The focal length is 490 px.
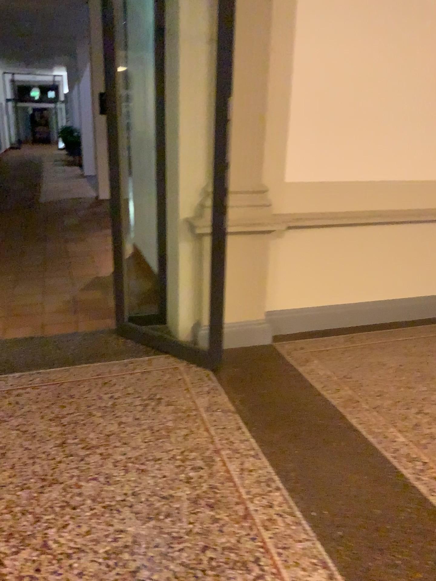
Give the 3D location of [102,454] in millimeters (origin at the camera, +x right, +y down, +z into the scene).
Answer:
(-520, 769, 2199)

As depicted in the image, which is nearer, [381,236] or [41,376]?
[41,376]

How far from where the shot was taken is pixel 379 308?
12.6ft

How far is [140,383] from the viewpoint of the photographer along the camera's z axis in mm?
2818

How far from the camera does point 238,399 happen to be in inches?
106

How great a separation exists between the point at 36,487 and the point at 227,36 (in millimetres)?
2548

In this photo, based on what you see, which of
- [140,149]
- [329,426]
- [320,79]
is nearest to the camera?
[329,426]

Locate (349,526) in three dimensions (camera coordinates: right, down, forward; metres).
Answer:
(0.50, 0.92, 1.84)

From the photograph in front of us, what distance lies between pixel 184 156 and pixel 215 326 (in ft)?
3.51

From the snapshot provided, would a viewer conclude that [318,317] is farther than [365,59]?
Yes

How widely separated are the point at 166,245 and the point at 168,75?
3.48ft

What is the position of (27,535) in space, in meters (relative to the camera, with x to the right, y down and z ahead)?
(-0.69, 0.91, 1.76)

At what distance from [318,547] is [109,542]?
2.46ft

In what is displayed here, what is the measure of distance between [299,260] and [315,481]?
5.88ft

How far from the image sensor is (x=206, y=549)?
1.73 metres

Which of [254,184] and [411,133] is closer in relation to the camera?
[254,184]

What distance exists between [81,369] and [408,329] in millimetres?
2459

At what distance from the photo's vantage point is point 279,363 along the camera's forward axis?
3156mm

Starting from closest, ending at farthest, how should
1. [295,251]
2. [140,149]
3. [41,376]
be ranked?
[41,376]
[295,251]
[140,149]

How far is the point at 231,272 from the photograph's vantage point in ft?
10.6

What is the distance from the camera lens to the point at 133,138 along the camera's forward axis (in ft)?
15.9

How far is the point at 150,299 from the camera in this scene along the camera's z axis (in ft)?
13.6

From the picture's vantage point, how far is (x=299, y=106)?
3174mm
